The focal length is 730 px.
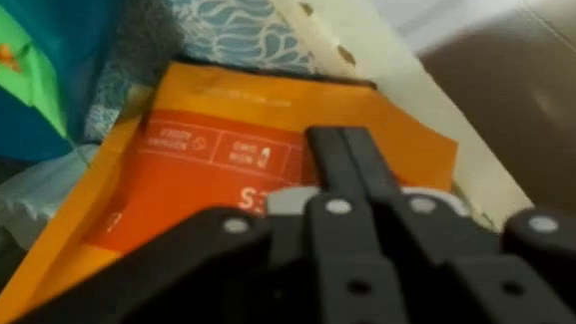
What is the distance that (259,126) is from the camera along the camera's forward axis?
0.20 metres

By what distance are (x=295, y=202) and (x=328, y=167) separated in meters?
0.01

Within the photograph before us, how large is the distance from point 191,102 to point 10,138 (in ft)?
0.19

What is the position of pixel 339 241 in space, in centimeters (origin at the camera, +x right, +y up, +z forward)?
(0.8, -1.2, 11.9)

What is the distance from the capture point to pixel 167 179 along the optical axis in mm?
198

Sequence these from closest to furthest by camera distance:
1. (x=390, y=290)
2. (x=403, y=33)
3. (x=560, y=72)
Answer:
(x=390, y=290), (x=560, y=72), (x=403, y=33)

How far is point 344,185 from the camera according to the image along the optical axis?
0.462 feet

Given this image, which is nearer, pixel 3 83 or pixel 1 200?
pixel 3 83

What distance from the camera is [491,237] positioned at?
0.13 metres

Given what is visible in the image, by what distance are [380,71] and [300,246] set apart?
0.303ft

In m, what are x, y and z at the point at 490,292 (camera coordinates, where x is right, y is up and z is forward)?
(0.026, -0.017, 0.102)

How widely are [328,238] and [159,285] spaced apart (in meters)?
0.03

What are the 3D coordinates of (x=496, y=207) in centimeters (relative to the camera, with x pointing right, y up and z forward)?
(6.6, -1.4, 24.5)

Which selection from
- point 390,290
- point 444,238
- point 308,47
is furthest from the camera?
point 308,47

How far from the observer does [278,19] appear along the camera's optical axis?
0.19m

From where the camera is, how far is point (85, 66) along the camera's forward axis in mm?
176

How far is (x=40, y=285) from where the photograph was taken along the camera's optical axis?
0.614 feet

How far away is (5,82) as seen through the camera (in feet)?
0.57

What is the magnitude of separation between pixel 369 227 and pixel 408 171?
7.3 cm

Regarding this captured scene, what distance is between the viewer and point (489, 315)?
0.10 meters

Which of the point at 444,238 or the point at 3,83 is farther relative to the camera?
the point at 3,83

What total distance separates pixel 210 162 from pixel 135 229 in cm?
2.7

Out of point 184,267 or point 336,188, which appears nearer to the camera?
point 184,267
